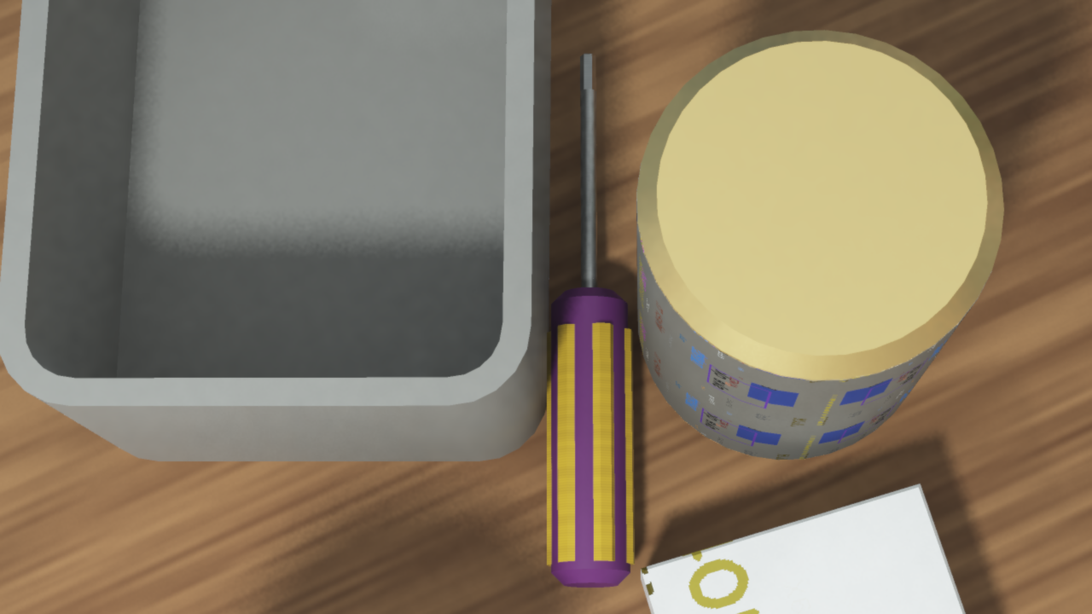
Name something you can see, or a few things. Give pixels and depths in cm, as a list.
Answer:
- can (809,239): 37.7 cm

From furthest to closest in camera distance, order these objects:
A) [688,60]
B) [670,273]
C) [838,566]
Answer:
[688,60] > [838,566] > [670,273]

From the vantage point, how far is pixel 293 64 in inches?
19.91

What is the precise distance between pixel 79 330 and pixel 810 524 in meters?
0.181

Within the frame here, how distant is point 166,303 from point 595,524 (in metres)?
0.128

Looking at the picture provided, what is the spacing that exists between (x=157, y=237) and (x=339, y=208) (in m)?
0.049

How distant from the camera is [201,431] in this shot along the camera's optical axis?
1.447 ft

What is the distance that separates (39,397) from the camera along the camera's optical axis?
411mm

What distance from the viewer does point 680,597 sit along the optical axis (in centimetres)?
44.3

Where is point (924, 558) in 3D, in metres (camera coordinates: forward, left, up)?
(0.442, -0.089, -0.059)

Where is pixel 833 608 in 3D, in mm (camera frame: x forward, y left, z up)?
(440, -67, -70)

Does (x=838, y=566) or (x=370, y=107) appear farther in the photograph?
(x=370, y=107)

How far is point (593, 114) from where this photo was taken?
0.489m

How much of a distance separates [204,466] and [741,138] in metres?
0.179

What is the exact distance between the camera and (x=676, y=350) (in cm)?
41.2

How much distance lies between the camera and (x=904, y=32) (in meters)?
0.502

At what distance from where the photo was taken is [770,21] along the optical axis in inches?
19.88
